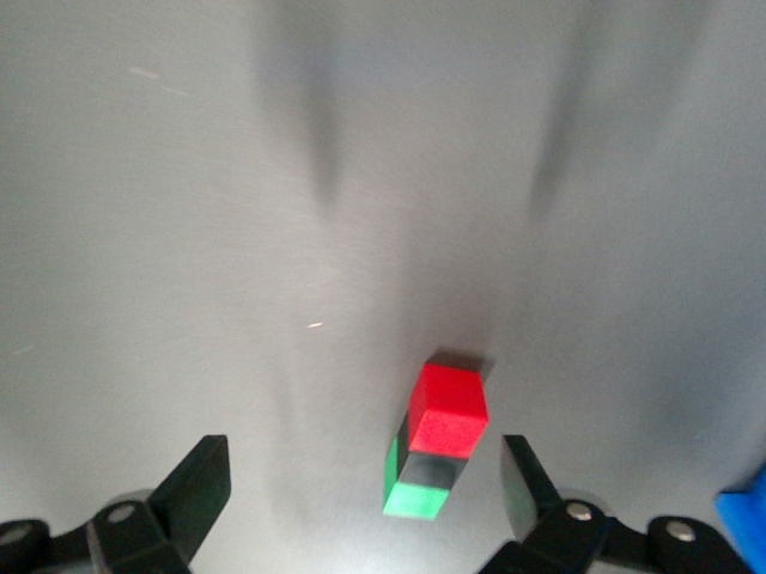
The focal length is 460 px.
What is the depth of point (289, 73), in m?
0.177
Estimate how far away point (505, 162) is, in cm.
19.6
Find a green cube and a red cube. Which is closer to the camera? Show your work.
Green cube: at (411, 501), depth ~ 25.9 cm
Red cube: at (448, 405), depth ~ 22.9 cm
Compare the depths: 22.9 < 25.9
Closer: red cube
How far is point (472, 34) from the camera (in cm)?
16.9
